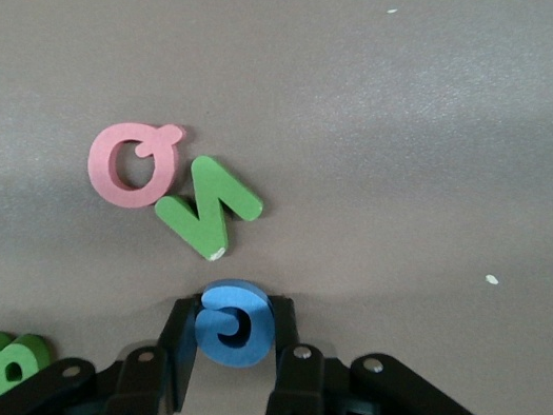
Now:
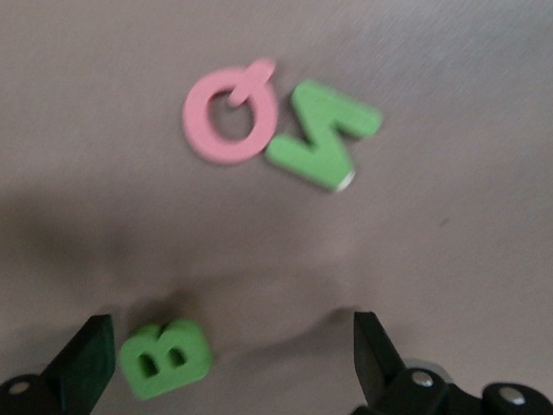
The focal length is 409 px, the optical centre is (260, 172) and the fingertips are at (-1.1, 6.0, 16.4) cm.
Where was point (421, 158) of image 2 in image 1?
[291, 253]
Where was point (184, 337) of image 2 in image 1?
[29, 354]
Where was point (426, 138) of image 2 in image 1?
[299, 236]
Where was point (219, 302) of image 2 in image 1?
[75, 329]
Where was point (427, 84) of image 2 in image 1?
[314, 189]
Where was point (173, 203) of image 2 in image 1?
[59, 226]
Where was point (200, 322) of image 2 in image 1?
[50, 344]
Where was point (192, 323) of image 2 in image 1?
[42, 342]
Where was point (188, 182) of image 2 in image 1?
[78, 211]
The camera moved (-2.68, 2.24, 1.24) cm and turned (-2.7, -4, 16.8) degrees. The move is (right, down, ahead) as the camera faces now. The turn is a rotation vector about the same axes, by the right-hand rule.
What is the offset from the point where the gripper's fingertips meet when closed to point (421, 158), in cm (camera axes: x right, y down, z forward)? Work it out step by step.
Same point in image 1: (291, 253)
Lens distortion: small
Without the rotation = (291, 253) rotated by (2.7, 4, -16.8) degrees = (339, 218)
Disparity in x = 339 − 421 = -82 px
Pixels from centre = 339 − 260 = 79 px
Depth = (focal length × move right − pixels from centre × move ahead) / disparity = (409 × (-2.68) − 79 × 1.24) / (-82) = (-1096.12 − 97.96) / (-82) = -1194.08 / (-82) = 14.6 cm
Right of the camera = (x − centre x) × depth / focal length = (421 − 260) × 14.6 / 409 = 5.7 cm
Down from the camera = (y − centre y) × depth / focal length = (158 − 172) × 14.6 / 409 = -0.5 cm
Offset = (right, down, depth) − fingertips = (5.7, -0.5, 14.6) − (-1.1, 6.0, 16.4) = (6.8, -6.5, -1.8) cm
Between the fingers? no
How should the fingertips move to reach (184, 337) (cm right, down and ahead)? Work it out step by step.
Same point in image 1: (29, 354)
Lens distortion: small
Without the rotation = (29, 354) rotated by (2.7, 4, -16.8) degrees = (125, 378)
Disparity in x = 125 − 184 = -59 px
Pixels from centre = 125 − 260 = -135 px
Depth = (focal length × move right − pixels from centre × move ahead) / disparity = (409 × (-2.68) − (-135) × 1.24) / (-59) = (-1096.12 − (-167.4)) / (-59) = -928.72 / (-59) = 15.7 cm
Right of the camera = (x − centre x) × depth / focal length = (184 − 260) × 15.7 / 409 = -2.9 cm
Down from the camera = (y − centre y) × depth / focal length = (337 − 172) × 15.7 / 409 = 6.3 cm
Offset = (right, down, depth) − fingertips = (-2.9, 6.3, 15.7) − (-1.1, 6.0, 16.4) = (-1.8, 0.3, -0.7) cm
Between the fingers? yes
